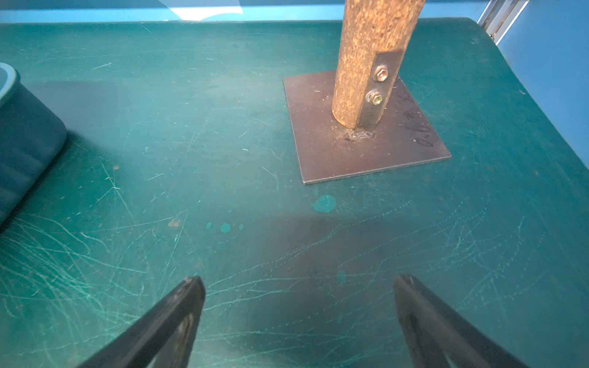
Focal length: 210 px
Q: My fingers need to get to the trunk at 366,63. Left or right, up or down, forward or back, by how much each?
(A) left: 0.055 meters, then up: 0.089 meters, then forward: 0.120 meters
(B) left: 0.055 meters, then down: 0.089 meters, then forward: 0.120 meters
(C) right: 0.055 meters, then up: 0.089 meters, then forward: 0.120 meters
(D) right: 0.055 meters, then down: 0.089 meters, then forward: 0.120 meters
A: C
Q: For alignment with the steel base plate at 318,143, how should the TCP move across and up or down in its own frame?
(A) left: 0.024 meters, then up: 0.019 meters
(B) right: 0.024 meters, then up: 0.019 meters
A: B
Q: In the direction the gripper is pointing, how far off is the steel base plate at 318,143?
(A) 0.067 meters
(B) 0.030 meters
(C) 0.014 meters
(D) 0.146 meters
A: D
